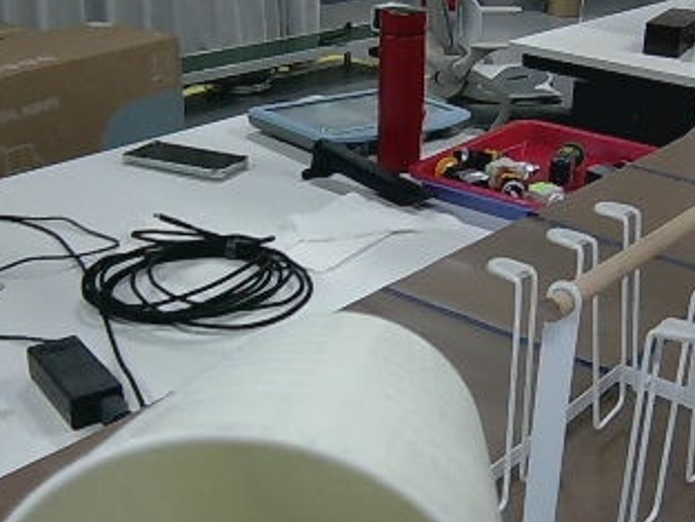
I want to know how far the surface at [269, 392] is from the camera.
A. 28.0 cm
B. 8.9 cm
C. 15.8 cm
C
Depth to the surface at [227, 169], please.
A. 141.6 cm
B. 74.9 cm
A
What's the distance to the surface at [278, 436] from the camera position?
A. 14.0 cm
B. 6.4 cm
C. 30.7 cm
A
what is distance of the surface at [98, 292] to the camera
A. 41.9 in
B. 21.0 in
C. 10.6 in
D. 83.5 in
A
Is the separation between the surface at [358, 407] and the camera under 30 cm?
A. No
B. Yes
B
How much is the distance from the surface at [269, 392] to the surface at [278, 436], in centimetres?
1.8 cm
